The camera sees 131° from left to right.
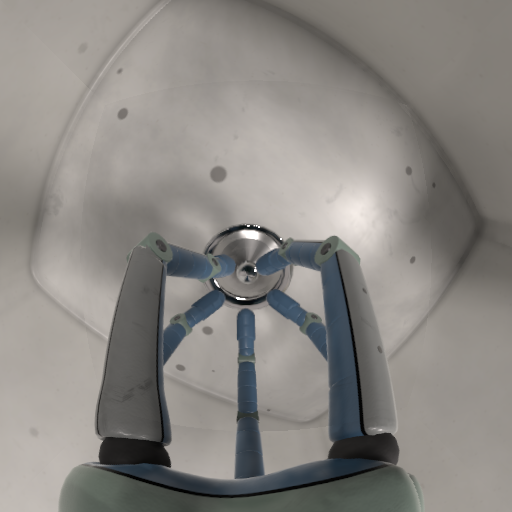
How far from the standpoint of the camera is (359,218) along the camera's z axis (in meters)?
0.20

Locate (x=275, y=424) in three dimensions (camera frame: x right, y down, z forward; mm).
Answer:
(31, 264, 281)

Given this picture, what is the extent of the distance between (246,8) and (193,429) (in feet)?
1.56

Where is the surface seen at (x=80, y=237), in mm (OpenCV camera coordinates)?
(-196, -21, 195)

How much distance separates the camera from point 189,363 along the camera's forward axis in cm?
25.3

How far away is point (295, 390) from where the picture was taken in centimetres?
28.0

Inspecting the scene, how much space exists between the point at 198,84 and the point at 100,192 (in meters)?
0.14

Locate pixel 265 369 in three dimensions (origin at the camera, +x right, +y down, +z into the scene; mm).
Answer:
(12, 145, 261)

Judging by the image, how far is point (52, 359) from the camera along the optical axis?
0.519 ft

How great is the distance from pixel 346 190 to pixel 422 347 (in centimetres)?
23.7

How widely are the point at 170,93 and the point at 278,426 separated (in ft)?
1.48

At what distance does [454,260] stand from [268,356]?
11.38 inches

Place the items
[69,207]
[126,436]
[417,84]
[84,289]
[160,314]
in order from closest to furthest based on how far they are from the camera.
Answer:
[126,436], [160,314], [417,84], [69,207], [84,289]

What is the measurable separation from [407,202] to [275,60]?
0.648ft

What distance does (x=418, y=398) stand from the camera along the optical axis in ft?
0.62

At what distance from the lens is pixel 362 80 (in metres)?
0.16

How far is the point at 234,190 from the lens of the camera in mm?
191

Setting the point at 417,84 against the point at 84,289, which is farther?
the point at 84,289

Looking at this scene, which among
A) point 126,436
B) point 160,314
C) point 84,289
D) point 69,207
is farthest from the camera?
point 84,289

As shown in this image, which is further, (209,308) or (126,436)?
(209,308)

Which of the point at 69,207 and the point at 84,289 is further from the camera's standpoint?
the point at 84,289

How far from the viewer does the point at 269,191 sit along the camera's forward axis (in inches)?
7.58

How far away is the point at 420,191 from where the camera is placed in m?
0.20
